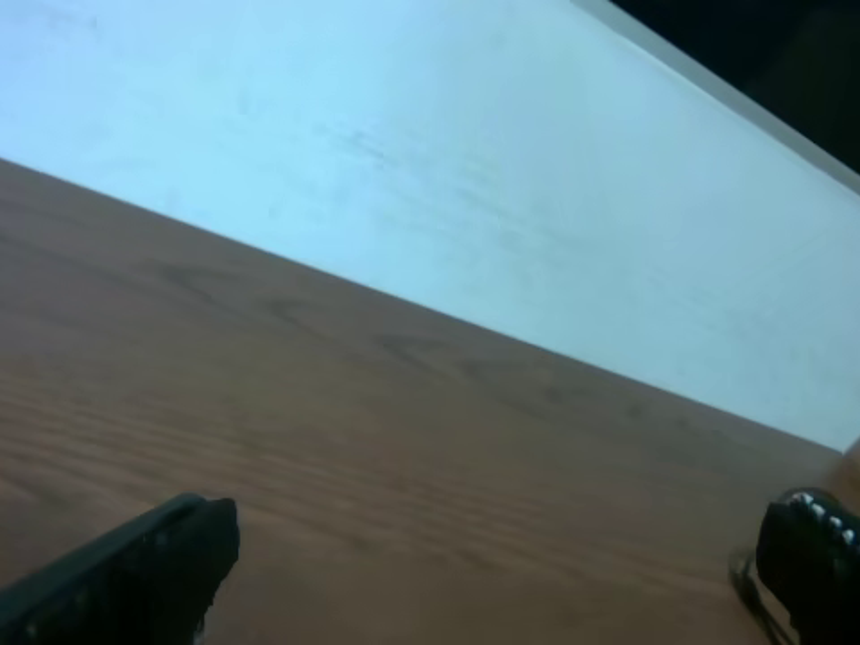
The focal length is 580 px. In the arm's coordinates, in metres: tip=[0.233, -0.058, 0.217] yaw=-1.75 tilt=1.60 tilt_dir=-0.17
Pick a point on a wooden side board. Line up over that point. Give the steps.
Wooden side board: at (495, 498)
Going straight down, the gripper lands: below the picture
Offset right in the picture ≈ 0.118 m
Offset up in the picture ≈ 0.293 m
Picture right, in the arm's axes = (cos(yaw), sin(yaw)) = (cos(-1.75), sin(-1.75)) = (-0.178, -0.984)
Picture up, in the arm's axes = (-sin(yaw), cos(yaw)) = (0.984, -0.178)
Move = offset right × picture right + offset up × picture up = 0.118 × (-0.178, -0.984) + 0.293 × (0.984, -0.178) = (0.267, -0.168) m
Target = tip + move = (0.233, -0.058) + (0.267, -0.168) = (0.500, -0.226) m
Length of the move = √(0.267² + (-0.168)²) = 0.315 m
Lined up already (within 0.02 m)? 0.315 ≥ 0.02, so no
